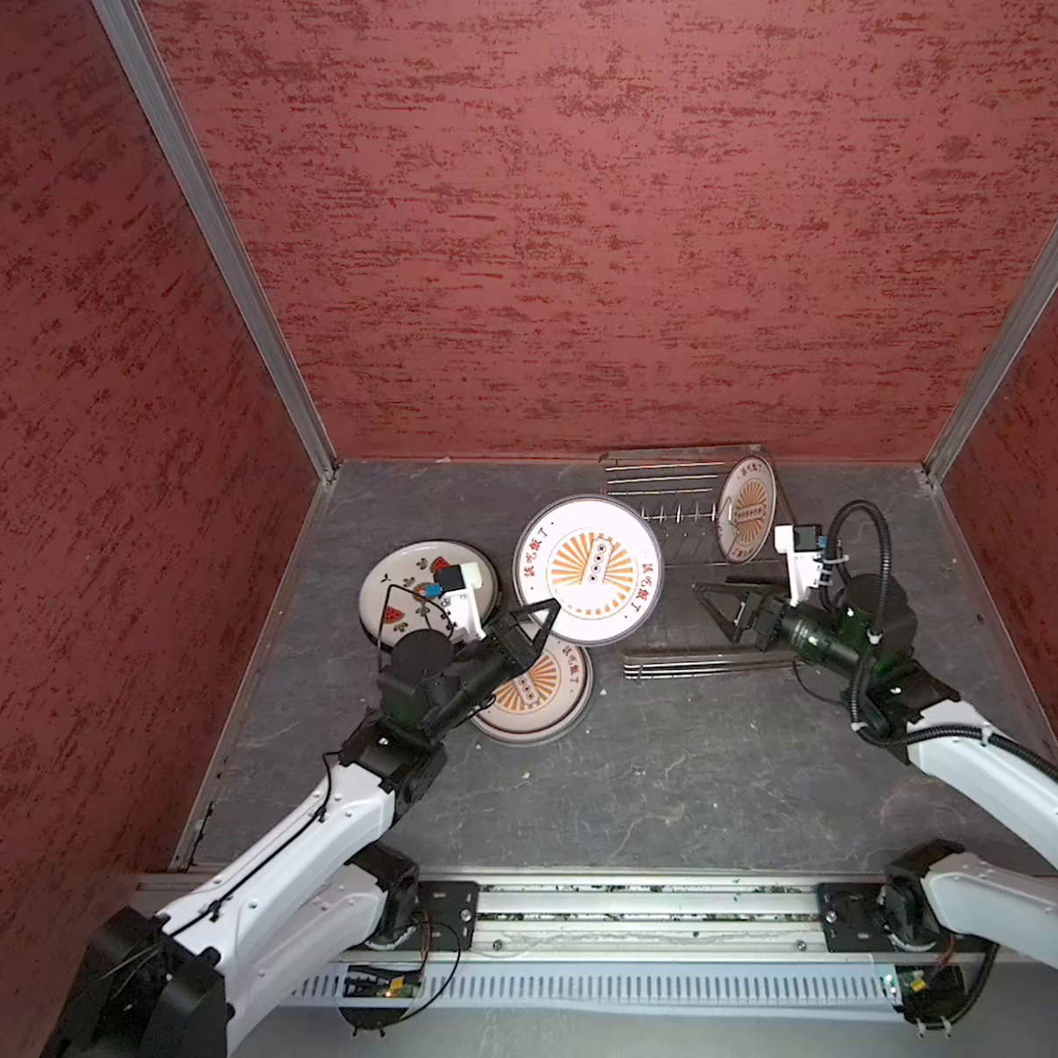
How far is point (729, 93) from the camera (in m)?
0.783
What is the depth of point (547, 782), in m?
0.861
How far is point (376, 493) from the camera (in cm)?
120.0
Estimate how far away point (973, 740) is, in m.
0.548
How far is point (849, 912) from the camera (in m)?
0.753
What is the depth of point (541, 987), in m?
0.713
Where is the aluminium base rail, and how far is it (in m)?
(517, 920), 0.763 m
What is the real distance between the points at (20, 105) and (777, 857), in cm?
115.0
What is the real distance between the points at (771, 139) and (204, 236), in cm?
79.3
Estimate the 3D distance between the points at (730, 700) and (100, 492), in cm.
83.5
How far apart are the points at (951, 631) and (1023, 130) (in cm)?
71.2
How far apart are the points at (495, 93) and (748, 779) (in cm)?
94.0
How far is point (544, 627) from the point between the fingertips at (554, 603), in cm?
3.9
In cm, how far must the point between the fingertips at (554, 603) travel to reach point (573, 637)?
4.9
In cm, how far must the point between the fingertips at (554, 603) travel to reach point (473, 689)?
14.8
